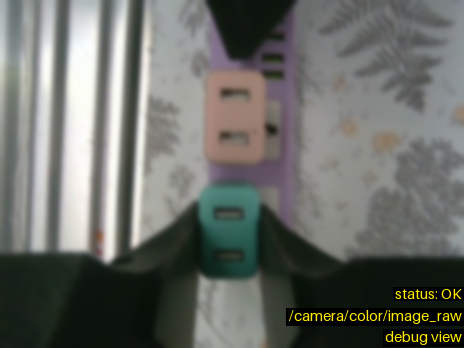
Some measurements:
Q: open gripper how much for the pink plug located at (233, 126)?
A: Something like 1.0 in.
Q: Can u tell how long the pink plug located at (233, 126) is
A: 1.5 in end to end.
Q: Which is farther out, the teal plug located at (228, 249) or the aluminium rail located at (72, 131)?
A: That would be the aluminium rail.
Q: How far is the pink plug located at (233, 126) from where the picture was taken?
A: The pink plug located at (233, 126) sits about 4.6 in away.
